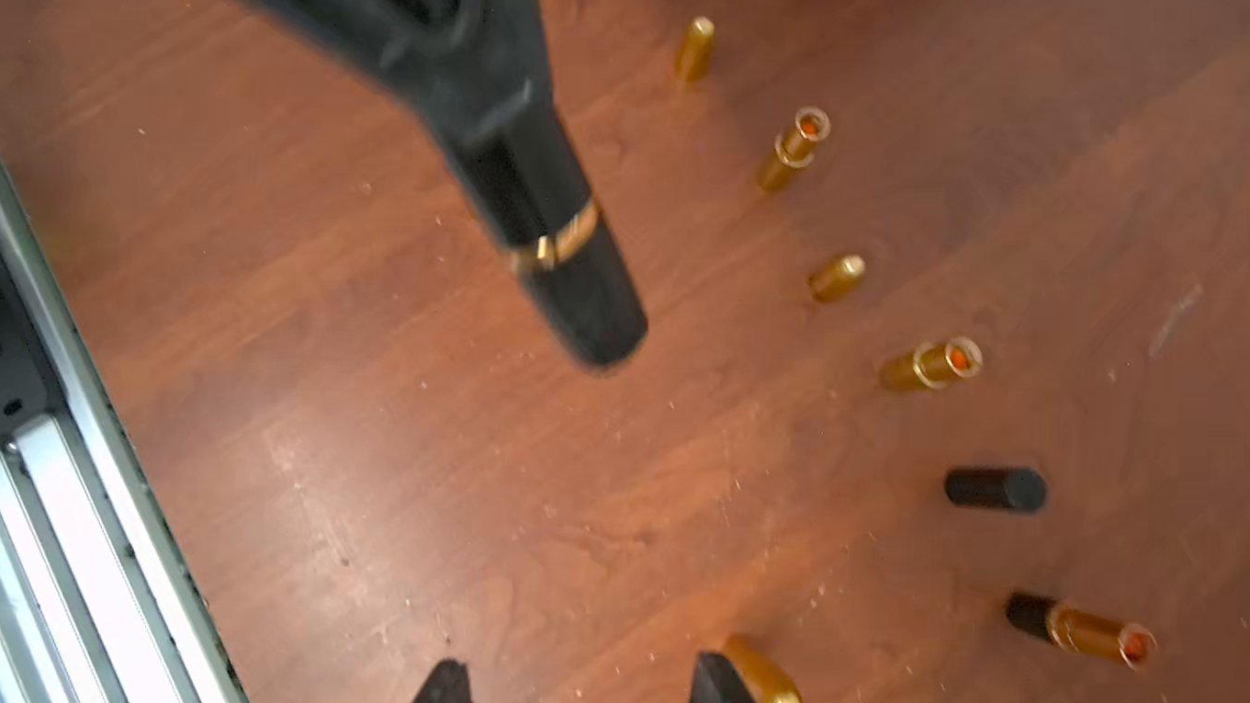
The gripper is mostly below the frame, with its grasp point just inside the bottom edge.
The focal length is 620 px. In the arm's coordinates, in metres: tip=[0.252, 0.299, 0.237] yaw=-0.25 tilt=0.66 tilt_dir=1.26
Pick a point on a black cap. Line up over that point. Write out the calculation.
Black cap: pixel (1001, 488)
Spot straight below the gripper: (572, 542)
Offset right in the picture ≈ 0.198 m
Offset up in the picture ≈ 0.029 m
Picture right, in the arm's axes = (cos(yaw), sin(yaw)) = (cos(-0.25), sin(-0.25)) = (0.969, -0.247)
Picture up, in the arm's axes = (-sin(yaw), cos(yaw)) = (0.247, 0.969)
Move = offset right × picture right + offset up × picture up = 0.198 × (0.969, -0.247) + 0.029 × (0.247, 0.969) = (0.199, -0.021) m
Target = tip + move = (0.252, 0.299) + (0.199, -0.021) = (0.451, 0.278) m
Distance to move = √(0.199² + (-0.021)²) = 0.200 m
Lined up already (within 0.02 m)? 0.200 ≥ 0.02, so no
